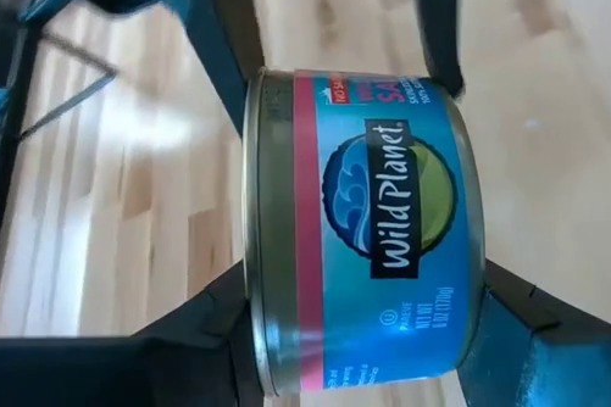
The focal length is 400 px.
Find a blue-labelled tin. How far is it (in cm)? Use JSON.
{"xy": [364, 201], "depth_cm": 7.7}
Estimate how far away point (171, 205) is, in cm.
31.8
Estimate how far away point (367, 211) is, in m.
0.076
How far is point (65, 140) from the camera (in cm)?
45.0
